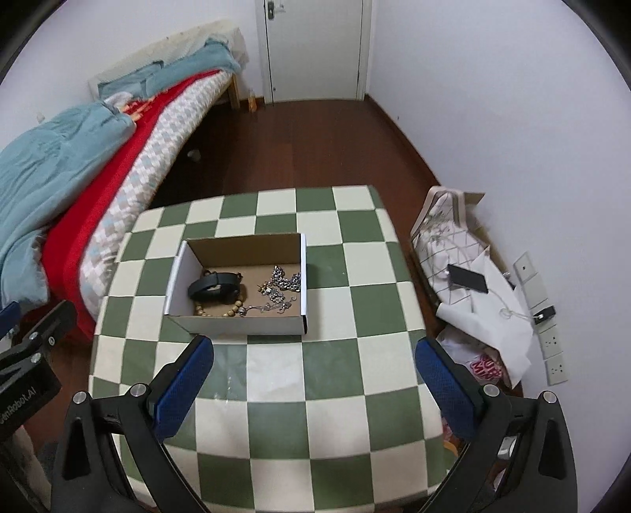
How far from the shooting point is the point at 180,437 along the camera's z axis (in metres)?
0.232

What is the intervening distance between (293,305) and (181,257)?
174 millimetres

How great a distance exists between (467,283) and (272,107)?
6.634ft

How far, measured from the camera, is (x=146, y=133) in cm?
63.4

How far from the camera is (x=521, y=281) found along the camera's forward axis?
1.919 ft

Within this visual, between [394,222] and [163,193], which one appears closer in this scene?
[394,222]

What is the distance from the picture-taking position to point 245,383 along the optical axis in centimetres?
28.3

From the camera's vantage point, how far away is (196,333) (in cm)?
31.6

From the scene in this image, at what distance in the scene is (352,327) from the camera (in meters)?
0.325

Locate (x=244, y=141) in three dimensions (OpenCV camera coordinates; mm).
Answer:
(-463, -849, 1423)

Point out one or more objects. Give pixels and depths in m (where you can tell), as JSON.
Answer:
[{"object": "black band", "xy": [213, 285]}, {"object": "green-and-white checkered table", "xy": [316, 379], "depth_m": 0.288}, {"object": "wooden bead bracelet", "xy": [233, 308]}, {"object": "phone", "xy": [467, 278], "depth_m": 0.629}]

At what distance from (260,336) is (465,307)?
22.21 inches

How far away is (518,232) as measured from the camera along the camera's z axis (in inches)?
23.35

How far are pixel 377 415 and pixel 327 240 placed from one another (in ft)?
0.920

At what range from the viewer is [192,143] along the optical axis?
1457 millimetres

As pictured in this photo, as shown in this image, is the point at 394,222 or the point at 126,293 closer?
the point at 126,293

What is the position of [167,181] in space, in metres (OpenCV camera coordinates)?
(-0.881, -0.523, 1.210)

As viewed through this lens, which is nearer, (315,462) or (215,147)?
(315,462)
